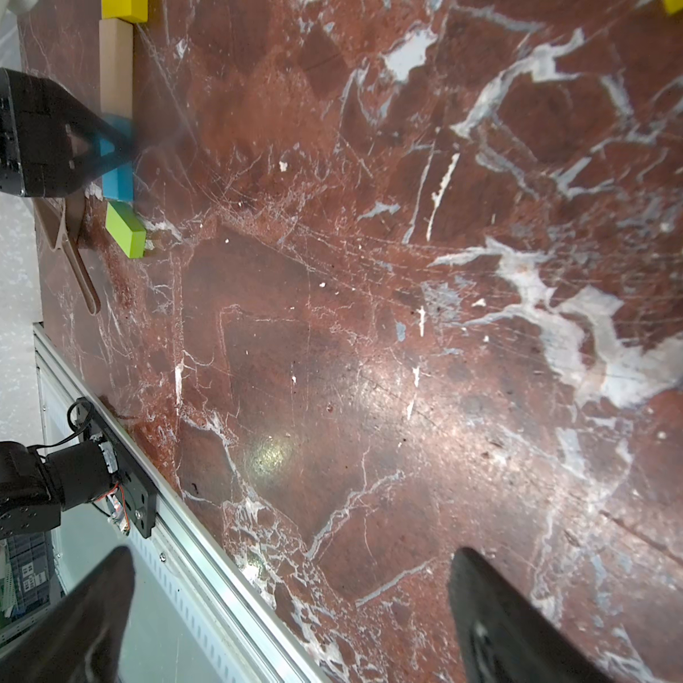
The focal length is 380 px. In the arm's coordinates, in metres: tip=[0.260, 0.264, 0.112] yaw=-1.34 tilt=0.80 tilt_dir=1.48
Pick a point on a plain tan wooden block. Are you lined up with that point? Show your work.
Plain tan wooden block: at (114, 32)
Where the gripper would land, going straight down: (459, 425)
Offset right in the picture ≈ -0.269 m
Offset up in the picture ≈ 0.214 m
Picture right, in the arm's axes = (cos(yaw), sin(yaw)) = (cos(-1.34), sin(-1.34)) = (0.229, -0.973)
Picture up, in the arm's axes = (-sin(yaw), cos(yaw)) = (0.973, 0.229)
Move = offset right * picture right + offset up * picture up = -0.269 * (0.229, -0.973) + 0.214 * (0.973, 0.229) = (0.147, 0.311) m
Target = tip + move = (0.260, 0.264) + (0.147, 0.311) = (0.407, 0.575) m
Length of the move = sqrt(0.147^2 + 0.311^2) = 0.344 m
Lined up (within 0.02 m)? 0.344 >= 0.02, so no
